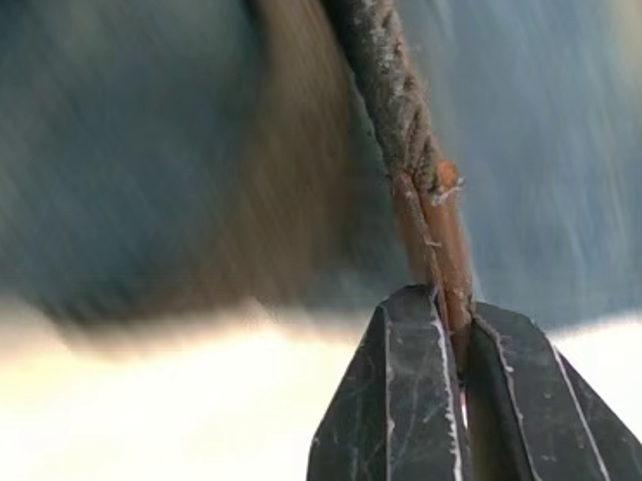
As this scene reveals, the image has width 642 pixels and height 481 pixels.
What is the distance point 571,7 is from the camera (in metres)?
0.25

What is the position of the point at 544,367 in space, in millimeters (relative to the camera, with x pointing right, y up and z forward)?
(25, -14, 72)

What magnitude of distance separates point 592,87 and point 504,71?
0.203ft

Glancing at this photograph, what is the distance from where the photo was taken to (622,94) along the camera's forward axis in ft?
0.90

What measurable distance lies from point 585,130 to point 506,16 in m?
0.06

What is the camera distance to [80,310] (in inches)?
4.47

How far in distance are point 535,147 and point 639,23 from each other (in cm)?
11.9

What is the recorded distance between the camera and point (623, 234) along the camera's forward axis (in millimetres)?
273

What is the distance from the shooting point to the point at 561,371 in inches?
2.83

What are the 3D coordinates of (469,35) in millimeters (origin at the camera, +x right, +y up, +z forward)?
(46, 63, 206)

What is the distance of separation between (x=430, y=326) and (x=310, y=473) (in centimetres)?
2.5

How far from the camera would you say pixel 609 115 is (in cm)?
26.7

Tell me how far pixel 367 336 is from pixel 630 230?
0.24m

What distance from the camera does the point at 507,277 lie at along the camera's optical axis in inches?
8.52

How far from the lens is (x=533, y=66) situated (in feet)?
0.75

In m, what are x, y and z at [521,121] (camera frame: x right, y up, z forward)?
(0.068, 0.040, 0.224)

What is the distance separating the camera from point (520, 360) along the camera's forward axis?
7.3 centimetres
